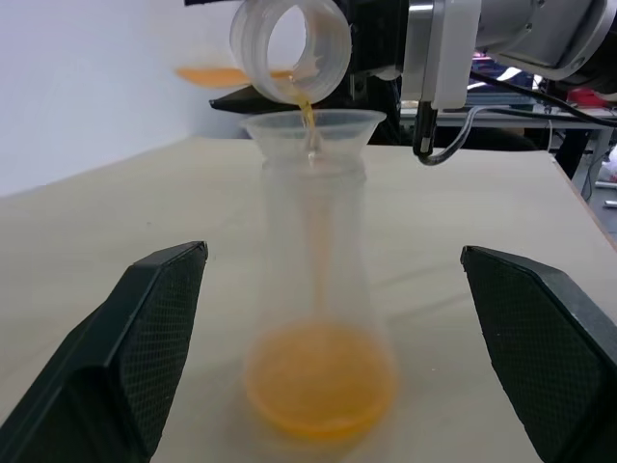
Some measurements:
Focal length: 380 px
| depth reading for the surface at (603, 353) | 5.8 cm |
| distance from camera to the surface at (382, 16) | 17.7 cm |
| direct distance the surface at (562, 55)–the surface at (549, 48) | 1.4 cm |
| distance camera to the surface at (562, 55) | 26.2 cm |
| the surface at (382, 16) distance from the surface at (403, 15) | 1.1 cm |
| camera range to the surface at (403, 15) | 17.1 cm |
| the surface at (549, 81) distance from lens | 29.5 cm |
